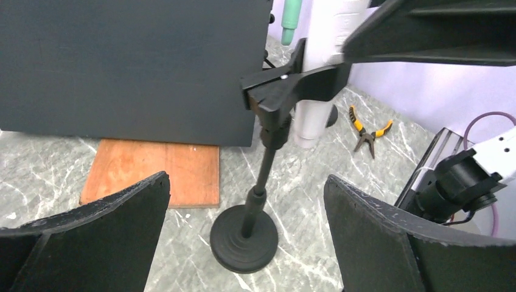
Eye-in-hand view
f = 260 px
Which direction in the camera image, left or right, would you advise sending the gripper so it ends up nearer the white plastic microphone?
Right
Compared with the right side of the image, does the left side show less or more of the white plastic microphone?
Less
